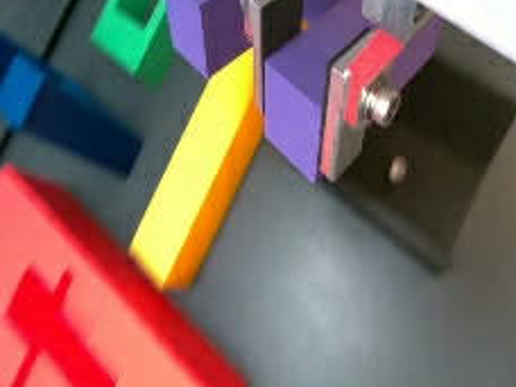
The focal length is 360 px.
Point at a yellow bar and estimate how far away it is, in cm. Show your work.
Location: (216, 148)
Endpoints: (173, 154), (238, 185)
Apparent size = sqrt((238 - 173)^2 + (185 - 154)^2) = 72 px
Physical size: about 5.1 cm
Depth = focal length * physical size / apparent size = 360 * 5.1 / 72 = 25.5 cm
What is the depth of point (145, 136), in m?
0.32
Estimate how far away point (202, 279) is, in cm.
27.9
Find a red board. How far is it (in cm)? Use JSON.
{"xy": [100, 379], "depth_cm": 27.1}
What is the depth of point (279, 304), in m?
0.26
